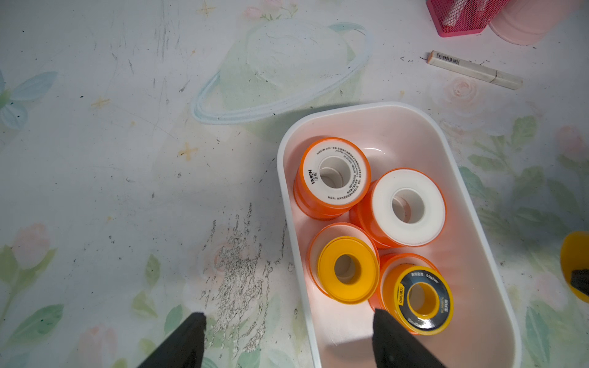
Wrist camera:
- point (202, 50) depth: 12 inches
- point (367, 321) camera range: 9 inches
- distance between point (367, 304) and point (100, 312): 11 inches
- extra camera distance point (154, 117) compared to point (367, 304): 2 inches
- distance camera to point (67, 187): 10 inches
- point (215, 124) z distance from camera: 11 inches
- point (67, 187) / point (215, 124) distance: 7 inches
